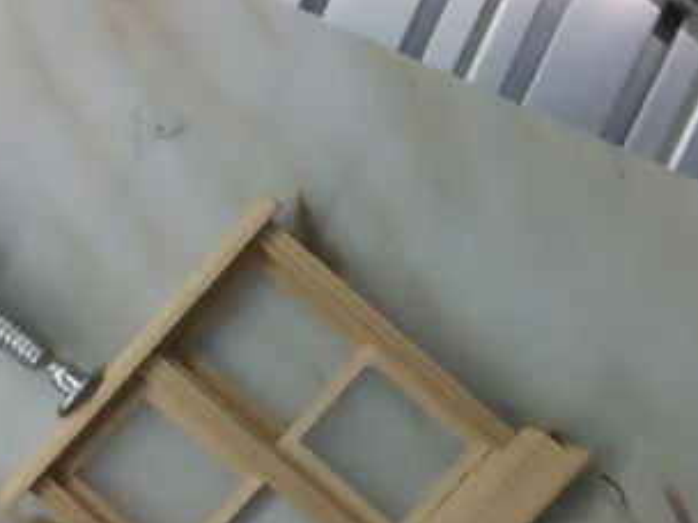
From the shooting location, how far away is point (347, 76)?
0.380m

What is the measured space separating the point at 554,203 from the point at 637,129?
0.040 meters

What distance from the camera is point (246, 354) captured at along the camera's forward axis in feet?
1.251

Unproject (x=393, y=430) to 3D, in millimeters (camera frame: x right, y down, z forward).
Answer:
(17, 62, 380)

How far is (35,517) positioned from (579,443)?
20.6cm

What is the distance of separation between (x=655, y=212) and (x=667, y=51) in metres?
0.058

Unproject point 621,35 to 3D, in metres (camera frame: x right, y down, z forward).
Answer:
(0.098, -0.082, 0.379)

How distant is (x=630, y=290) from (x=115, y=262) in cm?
18.9

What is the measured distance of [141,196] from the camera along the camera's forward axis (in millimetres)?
384

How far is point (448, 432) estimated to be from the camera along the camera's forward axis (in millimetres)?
379

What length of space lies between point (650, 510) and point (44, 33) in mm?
284

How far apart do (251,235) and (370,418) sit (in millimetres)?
82

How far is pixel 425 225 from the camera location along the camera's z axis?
0.381 metres

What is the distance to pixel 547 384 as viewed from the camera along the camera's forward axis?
38.1cm

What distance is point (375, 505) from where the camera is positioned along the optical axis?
0.380 meters

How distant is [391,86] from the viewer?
1.247 ft

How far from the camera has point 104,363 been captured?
0.386m

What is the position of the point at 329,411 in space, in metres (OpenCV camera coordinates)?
(-0.007, 0.056, 0.381)
